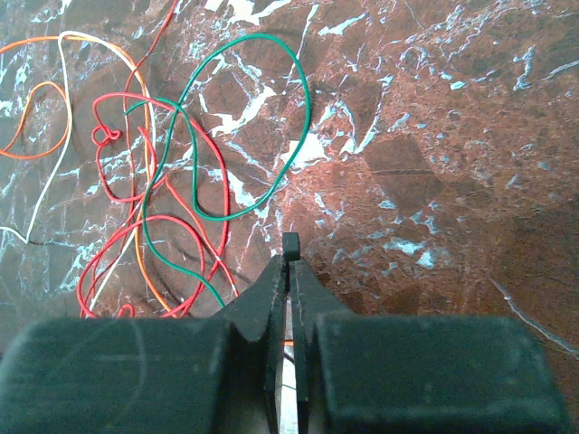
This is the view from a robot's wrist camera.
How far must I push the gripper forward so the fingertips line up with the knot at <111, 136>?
4.6 inches
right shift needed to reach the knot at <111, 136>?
No
